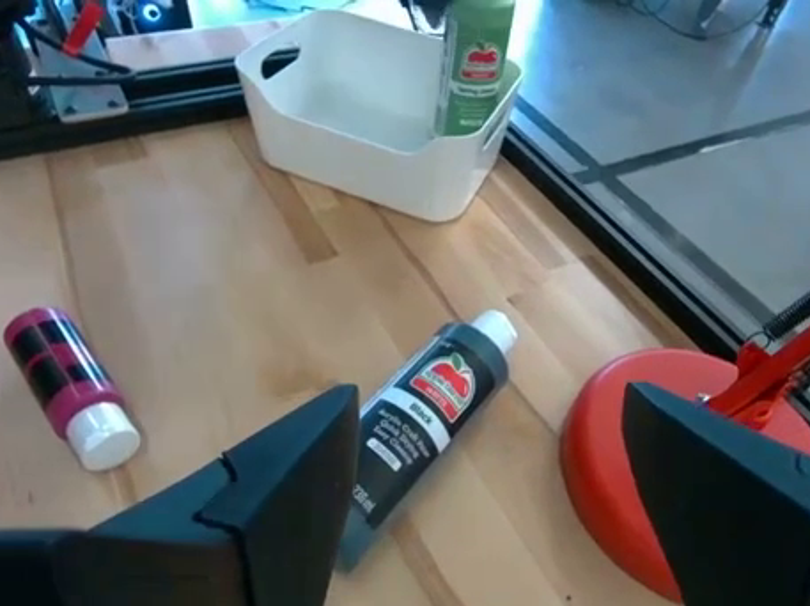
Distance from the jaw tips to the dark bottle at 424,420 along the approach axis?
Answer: About 14.7 cm.
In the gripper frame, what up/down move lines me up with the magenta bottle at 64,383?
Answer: Down 7.7 cm.
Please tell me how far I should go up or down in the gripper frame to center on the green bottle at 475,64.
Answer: Up 7.8 cm.
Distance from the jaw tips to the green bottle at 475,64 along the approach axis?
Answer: About 36.0 cm.
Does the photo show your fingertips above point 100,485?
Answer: Yes.
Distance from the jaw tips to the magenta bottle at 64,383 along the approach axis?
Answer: About 15.9 cm.
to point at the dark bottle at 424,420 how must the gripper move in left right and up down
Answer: Left 2.4 cm, down 9.1 cm.
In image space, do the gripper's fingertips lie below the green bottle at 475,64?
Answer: Yes.
